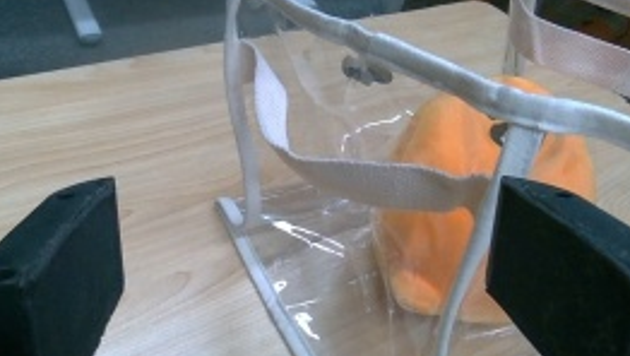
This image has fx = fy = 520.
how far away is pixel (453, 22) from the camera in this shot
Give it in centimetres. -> Looks like 63.9 cm.
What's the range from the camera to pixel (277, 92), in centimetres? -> About 28.0 cm from the camera.
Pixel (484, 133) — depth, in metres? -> 0.296 m from the camera.
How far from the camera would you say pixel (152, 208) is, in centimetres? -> Close to 36.0 cm.
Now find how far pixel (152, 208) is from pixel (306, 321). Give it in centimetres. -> Looks like 13.3 cm.
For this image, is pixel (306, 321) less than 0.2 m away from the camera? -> No.
